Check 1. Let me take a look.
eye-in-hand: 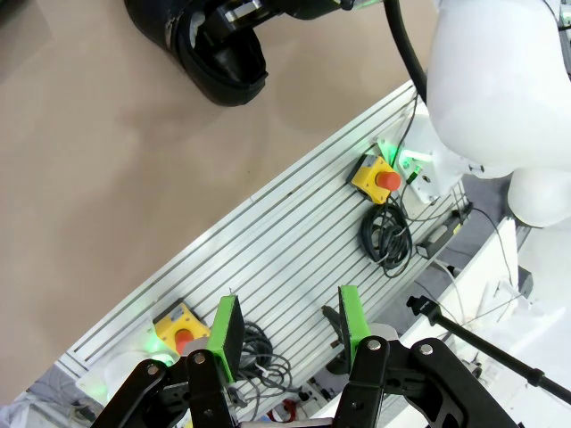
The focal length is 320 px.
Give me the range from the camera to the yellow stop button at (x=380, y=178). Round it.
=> roughly 24 inches
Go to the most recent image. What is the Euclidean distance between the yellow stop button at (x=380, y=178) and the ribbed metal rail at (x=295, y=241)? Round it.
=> roughly 8 inches
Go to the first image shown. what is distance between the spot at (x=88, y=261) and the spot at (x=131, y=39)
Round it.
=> roughly 11 inches
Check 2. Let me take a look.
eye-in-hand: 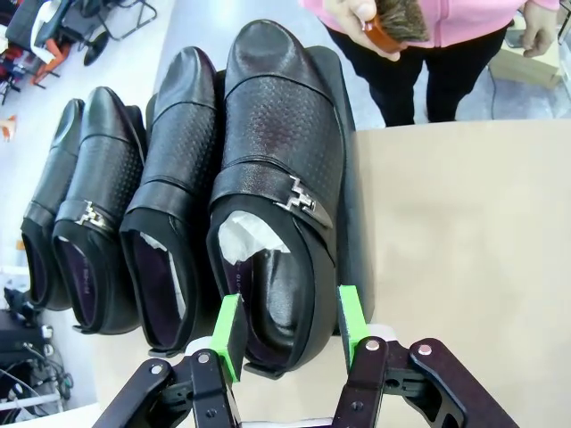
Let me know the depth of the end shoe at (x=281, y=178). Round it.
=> roughly 8 inches
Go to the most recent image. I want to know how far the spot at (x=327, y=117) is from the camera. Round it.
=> roughly 9 inches
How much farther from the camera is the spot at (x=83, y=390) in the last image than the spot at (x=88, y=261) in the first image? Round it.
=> 56 inches
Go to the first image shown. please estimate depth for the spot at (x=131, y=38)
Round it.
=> roughly 13 inches
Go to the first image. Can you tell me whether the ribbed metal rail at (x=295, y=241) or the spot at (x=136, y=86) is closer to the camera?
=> the spot at (x=136, y=86)
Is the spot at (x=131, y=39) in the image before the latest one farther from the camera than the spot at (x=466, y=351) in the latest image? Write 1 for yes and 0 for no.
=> 1
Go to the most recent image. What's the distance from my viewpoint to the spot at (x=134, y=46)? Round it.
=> roughly 79 inches
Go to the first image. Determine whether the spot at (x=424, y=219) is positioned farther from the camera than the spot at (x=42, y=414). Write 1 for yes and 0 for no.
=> 0
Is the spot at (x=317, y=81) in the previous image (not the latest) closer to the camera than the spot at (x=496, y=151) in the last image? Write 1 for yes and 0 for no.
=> 0
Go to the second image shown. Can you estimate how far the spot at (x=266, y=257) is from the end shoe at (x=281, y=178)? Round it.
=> roughly 2 inches
